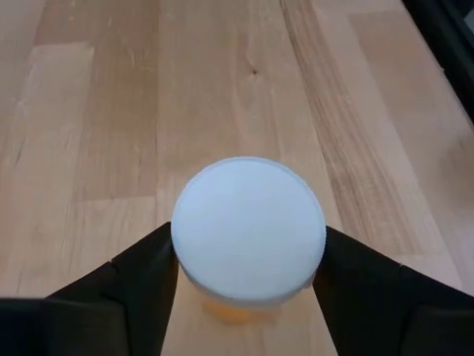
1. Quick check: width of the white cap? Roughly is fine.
Approx. 4 centimeters
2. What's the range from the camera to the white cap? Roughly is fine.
Approx. 9 centimeters
